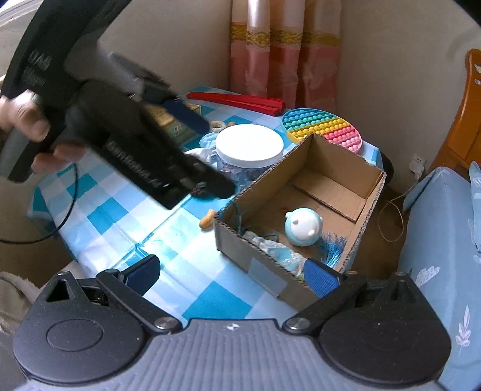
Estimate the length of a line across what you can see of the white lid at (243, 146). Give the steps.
Physical size ≈ 9.6 cm
Opposite edges: (215, 146), (283, 146)
Size in pixels = 283 - 215 = 68 px
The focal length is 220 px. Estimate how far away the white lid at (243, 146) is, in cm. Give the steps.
Depth = focal length * physical size / size in pixels = 220 * 9.6 / 68 = 31.1 cm
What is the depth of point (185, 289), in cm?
24.1
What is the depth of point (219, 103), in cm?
56.7
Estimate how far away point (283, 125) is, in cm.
47.6
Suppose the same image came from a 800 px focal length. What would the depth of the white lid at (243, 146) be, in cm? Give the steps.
Depth = focal length * physical size / size in pixels = 800 * 9.6 / 68 = 112.9 cm
